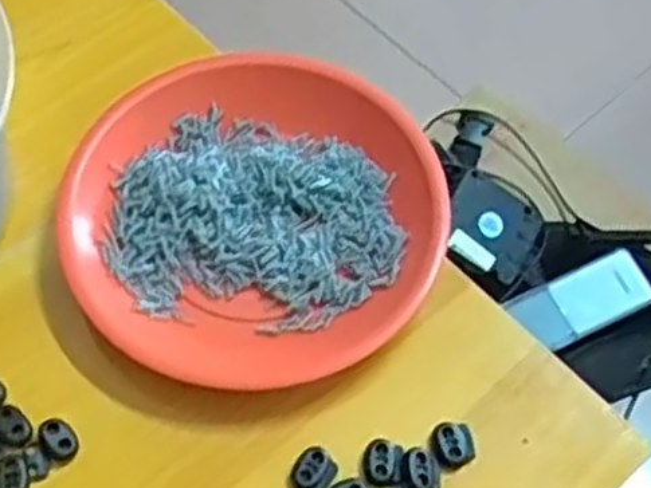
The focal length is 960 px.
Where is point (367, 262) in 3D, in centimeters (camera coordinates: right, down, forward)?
(2.2, 0.9, 49.7)

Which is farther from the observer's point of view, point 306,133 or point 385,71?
point 385,71

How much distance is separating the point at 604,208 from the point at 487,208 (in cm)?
14.0

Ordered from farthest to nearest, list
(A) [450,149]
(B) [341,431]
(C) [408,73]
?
(C) [408,73]
(A) [450,149]
(B) [341,431]

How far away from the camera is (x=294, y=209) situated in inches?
19.88

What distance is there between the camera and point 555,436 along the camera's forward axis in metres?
0.465

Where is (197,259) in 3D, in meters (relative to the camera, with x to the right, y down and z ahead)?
(-0.066, 0.008, 0.495)

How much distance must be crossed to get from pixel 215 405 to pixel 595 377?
0.417 meters

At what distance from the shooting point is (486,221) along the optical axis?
78.3cm

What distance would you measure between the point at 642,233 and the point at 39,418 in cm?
55.5

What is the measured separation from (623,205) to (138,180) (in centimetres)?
53.5

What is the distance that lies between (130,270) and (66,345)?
49 millimetres

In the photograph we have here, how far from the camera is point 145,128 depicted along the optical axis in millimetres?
525

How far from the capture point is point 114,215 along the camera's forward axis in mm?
501

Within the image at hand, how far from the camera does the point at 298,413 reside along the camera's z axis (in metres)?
0.461

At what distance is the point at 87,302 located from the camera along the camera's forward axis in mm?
468

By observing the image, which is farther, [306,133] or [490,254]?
[490,254]

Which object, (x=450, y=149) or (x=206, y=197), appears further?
(x=450, y=149)

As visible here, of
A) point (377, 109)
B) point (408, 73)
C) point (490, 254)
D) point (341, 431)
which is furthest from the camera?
point (408, 73)

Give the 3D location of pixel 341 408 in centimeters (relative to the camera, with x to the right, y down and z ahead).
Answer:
(0.8, 7.9, 46.1)

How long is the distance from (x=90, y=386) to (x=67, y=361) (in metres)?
0.018

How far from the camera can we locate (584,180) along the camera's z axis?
2.936 ft

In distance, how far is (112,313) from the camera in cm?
47.0
